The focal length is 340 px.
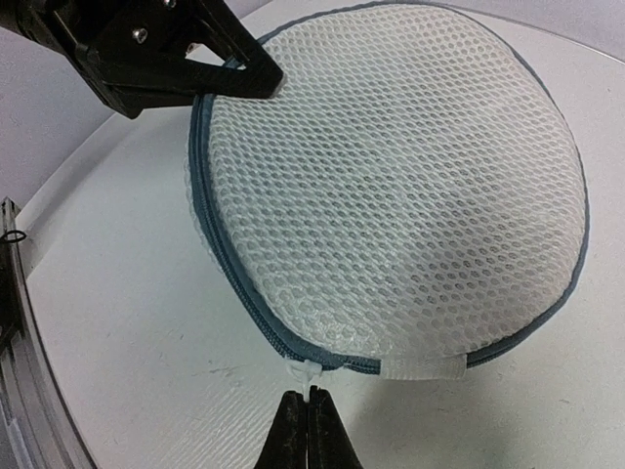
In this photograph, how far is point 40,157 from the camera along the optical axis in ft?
1.42

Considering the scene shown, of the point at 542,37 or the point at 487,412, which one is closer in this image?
the point at 487,412

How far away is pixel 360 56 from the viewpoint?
140 millimetres

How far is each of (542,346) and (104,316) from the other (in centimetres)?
34.1

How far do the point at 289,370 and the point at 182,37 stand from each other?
19.9 centimetres

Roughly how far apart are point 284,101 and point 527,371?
0.20 meters

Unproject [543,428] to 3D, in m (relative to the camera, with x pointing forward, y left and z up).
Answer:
(0.137, -0.137, -0.111)

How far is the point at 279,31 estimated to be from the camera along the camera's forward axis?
0.14 m

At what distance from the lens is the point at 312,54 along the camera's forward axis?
14.0 cm

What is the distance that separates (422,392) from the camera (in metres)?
0.17

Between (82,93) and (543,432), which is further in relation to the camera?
(82,93)

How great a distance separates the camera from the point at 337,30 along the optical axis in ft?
0.46

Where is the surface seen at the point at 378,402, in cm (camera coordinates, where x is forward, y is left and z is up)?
(17.6, -4.2, -9.7)

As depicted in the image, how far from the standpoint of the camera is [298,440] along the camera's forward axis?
0.07 meters

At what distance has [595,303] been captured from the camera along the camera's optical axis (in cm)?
16.2

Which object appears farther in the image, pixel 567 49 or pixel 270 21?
pixel 270 21

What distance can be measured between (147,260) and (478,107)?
0.28 meters
